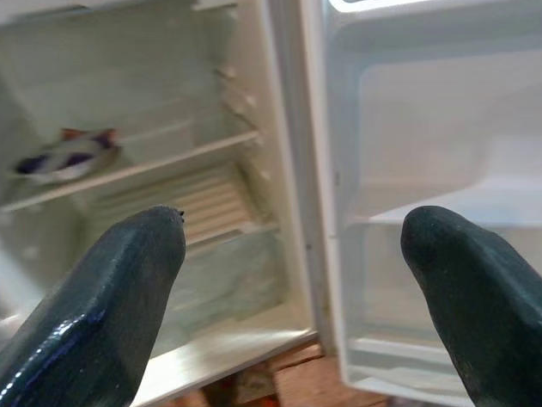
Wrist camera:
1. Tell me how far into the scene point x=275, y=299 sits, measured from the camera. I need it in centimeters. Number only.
76.2
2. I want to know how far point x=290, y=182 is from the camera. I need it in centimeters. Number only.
50.1
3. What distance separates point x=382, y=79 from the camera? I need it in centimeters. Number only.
34.8
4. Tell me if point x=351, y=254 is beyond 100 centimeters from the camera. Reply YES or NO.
NO
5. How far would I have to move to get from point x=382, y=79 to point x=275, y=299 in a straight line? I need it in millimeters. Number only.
541
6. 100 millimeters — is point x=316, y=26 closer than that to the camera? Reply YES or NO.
NO
